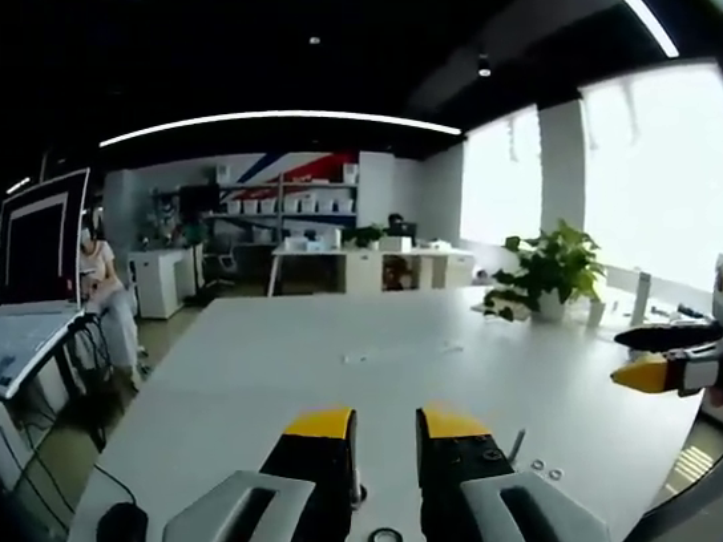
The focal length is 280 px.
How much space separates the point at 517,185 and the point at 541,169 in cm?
66.9

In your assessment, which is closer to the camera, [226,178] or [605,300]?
[605,300]

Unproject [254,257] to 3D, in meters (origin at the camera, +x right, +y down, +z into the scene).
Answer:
(-2.213, -0.302, 5.506)

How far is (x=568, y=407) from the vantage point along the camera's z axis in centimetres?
35.7

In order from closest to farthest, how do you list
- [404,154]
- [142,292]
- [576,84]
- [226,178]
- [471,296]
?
[471,296], [576,84], [142,292], [226,178], [404,154]

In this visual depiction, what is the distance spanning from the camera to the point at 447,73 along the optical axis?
9.263 feet

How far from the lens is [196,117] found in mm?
3403

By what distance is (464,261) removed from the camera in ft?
12.588

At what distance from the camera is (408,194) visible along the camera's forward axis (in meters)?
6.508

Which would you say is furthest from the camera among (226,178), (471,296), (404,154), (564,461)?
(404,154)

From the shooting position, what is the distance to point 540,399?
0.400 metres

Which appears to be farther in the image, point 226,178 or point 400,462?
point 226,178

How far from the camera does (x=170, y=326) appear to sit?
2.968 m

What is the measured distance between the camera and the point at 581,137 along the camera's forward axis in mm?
1961

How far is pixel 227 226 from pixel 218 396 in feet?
18.960

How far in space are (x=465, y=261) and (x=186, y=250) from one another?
4.253 meters

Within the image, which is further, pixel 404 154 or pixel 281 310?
pixel 404 154

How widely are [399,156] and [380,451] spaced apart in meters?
6.804

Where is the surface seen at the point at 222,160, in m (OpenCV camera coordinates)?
(-3.093, -2.462, 5.319)

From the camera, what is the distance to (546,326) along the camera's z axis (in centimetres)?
78.7

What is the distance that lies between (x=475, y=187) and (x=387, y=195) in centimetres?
248.8

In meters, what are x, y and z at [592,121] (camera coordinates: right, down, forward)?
(2.297, -1.586, 1.817)

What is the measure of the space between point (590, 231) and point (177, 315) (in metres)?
5.137
